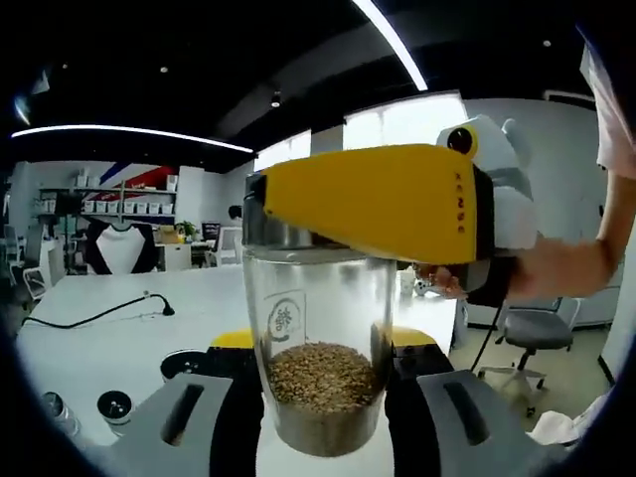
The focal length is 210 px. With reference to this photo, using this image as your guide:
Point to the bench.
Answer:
[120,339]

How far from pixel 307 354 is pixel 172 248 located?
2869 millimetres

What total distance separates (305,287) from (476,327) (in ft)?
7.995

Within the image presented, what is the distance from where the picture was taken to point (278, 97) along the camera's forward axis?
2.175 metres

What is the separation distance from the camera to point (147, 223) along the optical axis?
3291 millimetres

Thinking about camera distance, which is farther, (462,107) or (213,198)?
(213,198)

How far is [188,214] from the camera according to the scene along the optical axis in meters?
4.143

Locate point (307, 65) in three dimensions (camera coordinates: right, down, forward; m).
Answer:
(-0.189, -1.886, 1.730)

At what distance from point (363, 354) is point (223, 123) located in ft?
12.851

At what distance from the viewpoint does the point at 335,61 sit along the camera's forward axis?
1.659 metres

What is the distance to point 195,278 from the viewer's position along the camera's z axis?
2.615 ft

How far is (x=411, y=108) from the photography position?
6.913 ft

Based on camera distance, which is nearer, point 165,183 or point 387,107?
point 387,107

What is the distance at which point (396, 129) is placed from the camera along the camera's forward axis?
90.02 inches

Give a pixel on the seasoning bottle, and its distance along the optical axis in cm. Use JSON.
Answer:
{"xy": [320, 368], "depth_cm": 6.6}

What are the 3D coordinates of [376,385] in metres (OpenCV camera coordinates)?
(0.022, 0.064, 0.072)

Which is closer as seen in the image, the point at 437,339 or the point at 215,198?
the point at 437,339

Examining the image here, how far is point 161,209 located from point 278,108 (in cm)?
330.8

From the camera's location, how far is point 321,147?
294.9 centimetres
